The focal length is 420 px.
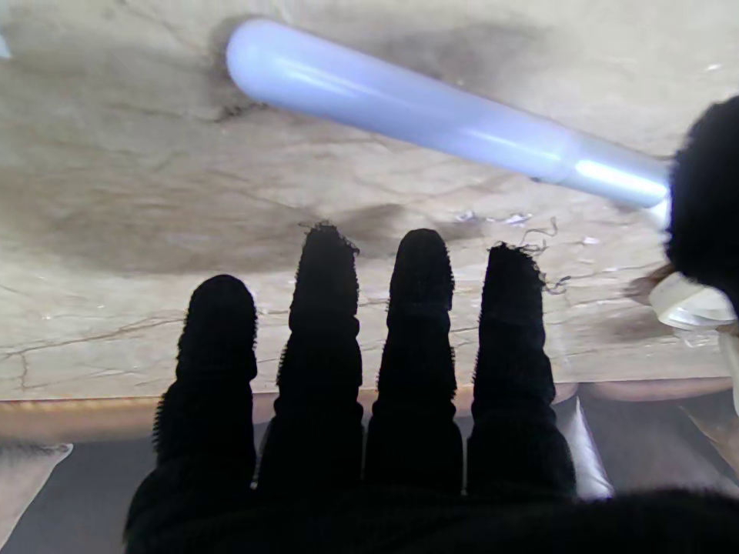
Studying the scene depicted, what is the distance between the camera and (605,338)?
1.151 ft

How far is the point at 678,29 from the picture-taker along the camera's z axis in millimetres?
88

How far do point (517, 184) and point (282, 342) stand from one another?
189 mm

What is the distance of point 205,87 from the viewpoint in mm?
92

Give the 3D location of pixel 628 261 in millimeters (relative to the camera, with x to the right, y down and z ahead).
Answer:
(128, -7, 203)

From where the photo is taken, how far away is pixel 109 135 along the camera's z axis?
102 millimetres

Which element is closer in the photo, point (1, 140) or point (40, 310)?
point (1, 140)

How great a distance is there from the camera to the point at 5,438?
0.36 meters

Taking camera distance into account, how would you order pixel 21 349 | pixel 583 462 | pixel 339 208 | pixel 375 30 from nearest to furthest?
pixel 375 30, pixel 339 208, pixel 21 349, pixel 583 462

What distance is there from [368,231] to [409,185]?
0.03m

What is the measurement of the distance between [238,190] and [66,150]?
42 millimetres

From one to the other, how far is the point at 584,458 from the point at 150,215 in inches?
23.29

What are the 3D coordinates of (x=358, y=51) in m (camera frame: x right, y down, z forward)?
(-0.002, -0.046, 0.086)

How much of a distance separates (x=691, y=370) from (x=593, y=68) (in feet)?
2.16

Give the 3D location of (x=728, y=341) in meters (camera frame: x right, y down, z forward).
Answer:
(0.249, 0.045, 0.282)

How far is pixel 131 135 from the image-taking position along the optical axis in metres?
0.10

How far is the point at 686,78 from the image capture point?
0.10 meters

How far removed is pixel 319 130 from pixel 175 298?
0.13m

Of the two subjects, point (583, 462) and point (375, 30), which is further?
point (583, 462)

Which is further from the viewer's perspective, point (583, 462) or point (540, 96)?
point (583, 462)

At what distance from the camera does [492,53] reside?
0.09 m

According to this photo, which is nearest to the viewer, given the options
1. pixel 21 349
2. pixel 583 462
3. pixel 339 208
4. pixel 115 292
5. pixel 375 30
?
pixel 375 30

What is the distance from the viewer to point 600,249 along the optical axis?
187mm
